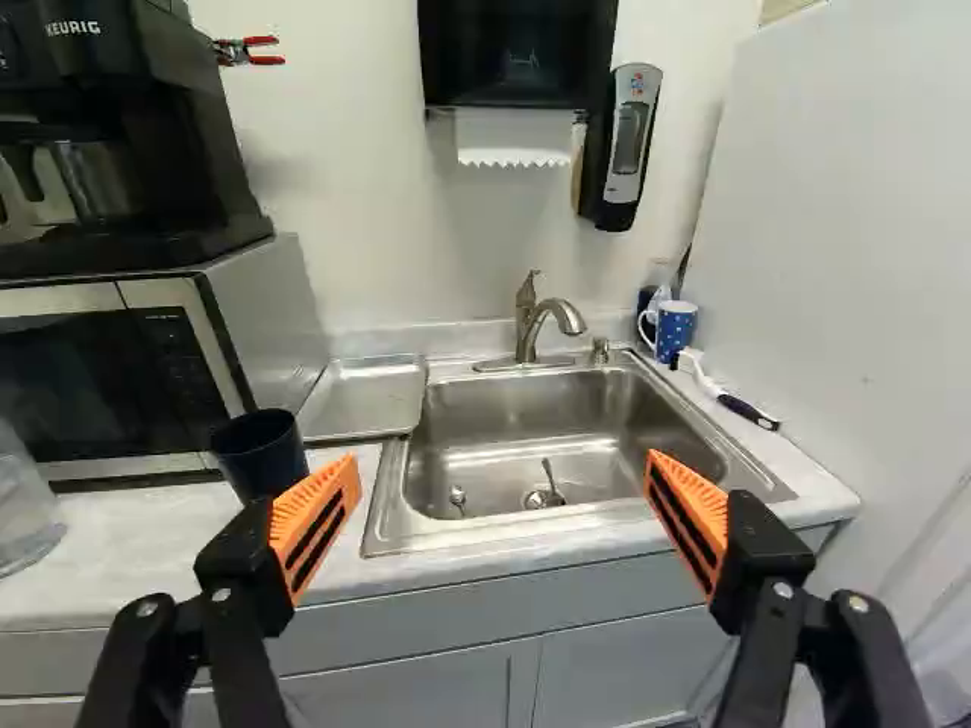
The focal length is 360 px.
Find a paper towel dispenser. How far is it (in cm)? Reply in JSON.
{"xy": [527, 53], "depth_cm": 53.0}
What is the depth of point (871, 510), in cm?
50.8
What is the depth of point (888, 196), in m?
0.458
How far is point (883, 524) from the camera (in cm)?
49.2
